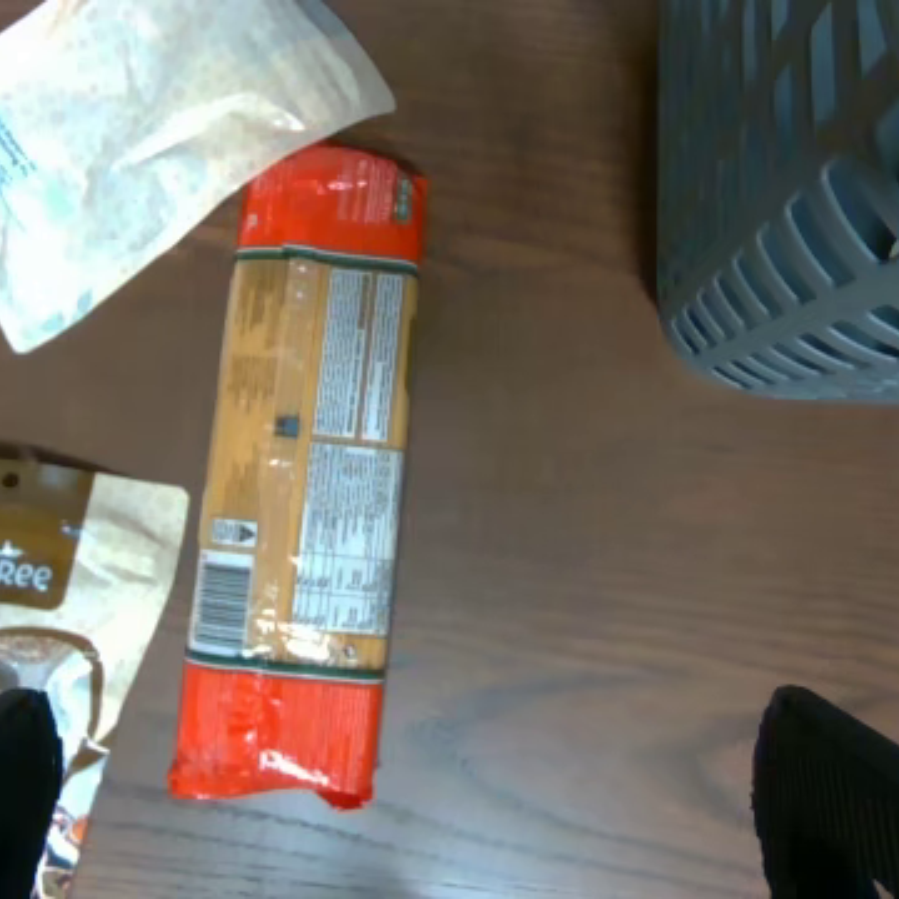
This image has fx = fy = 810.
Operator: Is the orange snack pack beyond where the jaws end up after a 40 centimeters advance along their pointing direction?
1: No
2: Yes
Robot: 1
Operator: How far are the tips of the gripper jaws from the white pouch?
1: 33.8 centimeters
2: 20.2 centimeters
Robot: 1
Operator: Operator check: the orange snack pack left or right of TCP?
1: left
2: right
Robot: 1
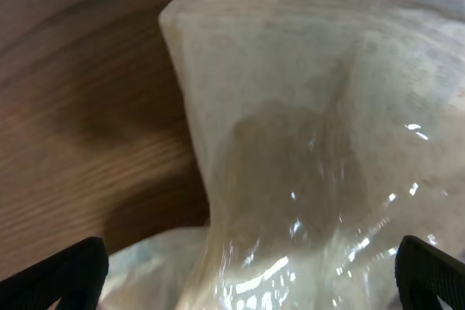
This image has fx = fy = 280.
Operator: Is the crumpled bag at column 323, row 147 beyond where the jaws end up after a 3 centimeters advance along their pointing direction?
1: Yes
2: No
Robot: 1
Operator: Operator check: the crumpled bag at column 323, row 147 left or right of TCP?
1: right
2: left
Robot: 1
